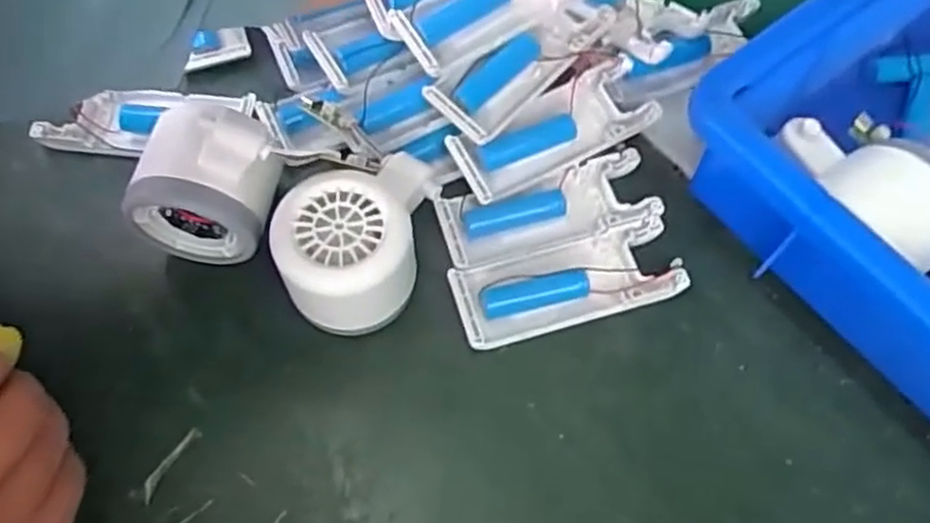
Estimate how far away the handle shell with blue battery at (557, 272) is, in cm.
34.3
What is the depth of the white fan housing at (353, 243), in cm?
32.7
